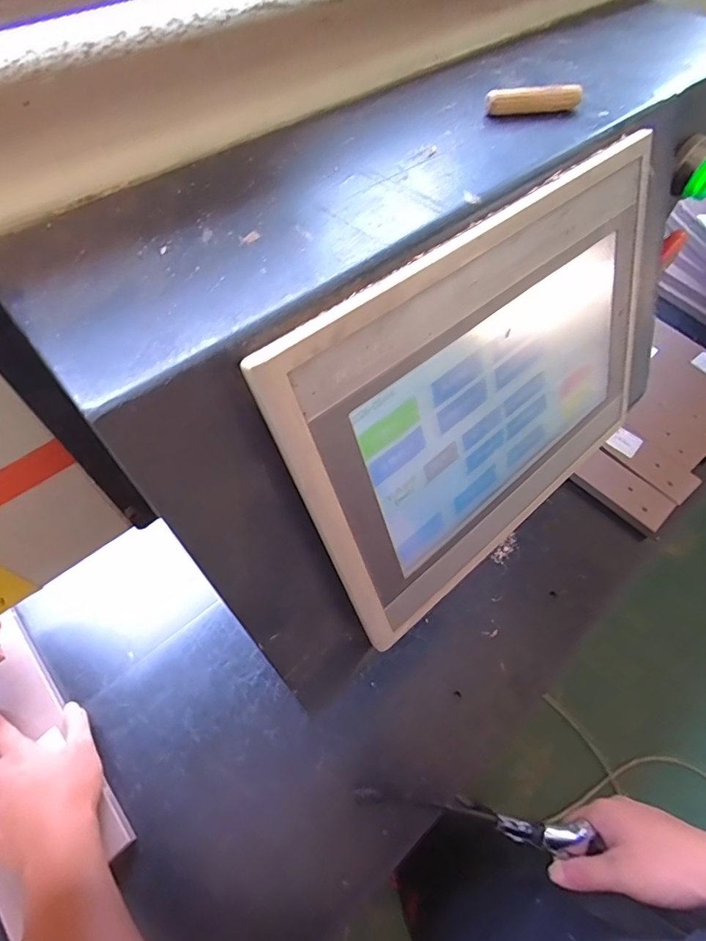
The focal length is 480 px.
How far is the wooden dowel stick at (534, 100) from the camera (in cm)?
18.9
